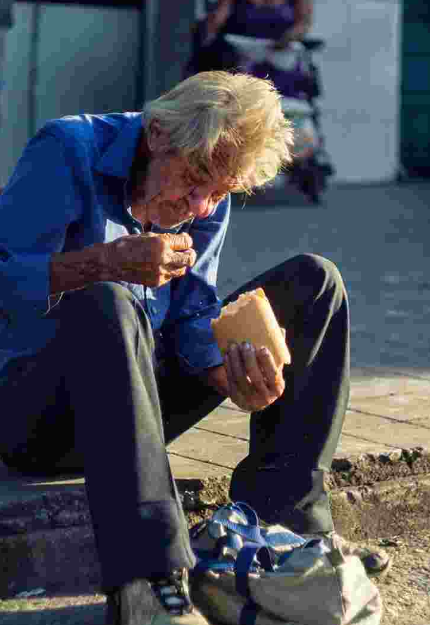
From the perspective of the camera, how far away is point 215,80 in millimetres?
2795

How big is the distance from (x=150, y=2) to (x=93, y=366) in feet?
24.7

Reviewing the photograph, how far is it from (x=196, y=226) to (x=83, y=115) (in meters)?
0.34

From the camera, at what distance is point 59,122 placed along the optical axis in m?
2.90

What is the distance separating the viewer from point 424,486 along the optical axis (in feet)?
11.7

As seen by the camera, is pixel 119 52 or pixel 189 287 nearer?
pixel 189 287

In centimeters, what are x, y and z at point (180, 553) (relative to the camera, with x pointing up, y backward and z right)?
(-44, -258, -6)

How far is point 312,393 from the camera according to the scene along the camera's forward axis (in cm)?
303

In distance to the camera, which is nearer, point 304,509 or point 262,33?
point 304,509

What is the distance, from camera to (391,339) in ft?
16.6

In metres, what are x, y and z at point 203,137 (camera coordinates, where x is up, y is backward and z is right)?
(0.34, -2.74, -0.02)

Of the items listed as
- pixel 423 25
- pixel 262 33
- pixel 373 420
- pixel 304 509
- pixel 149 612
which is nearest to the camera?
pixel 149 612

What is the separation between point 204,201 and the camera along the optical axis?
9.33 feet

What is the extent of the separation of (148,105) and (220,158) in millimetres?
213

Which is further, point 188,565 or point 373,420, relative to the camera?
point 373,420

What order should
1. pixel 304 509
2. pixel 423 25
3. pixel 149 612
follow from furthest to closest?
pixel 423 25
pixel 304 509
pixel 149 612

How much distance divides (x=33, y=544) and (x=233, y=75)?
41.6 inches

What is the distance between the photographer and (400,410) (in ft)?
13.1

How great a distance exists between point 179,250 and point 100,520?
1.82ft

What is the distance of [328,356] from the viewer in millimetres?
3062

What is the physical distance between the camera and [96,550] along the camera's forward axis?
9.85 feet

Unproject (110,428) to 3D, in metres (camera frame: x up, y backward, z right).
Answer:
(-0.21, -2.59, -0.19)

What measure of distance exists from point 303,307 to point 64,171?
600 mm
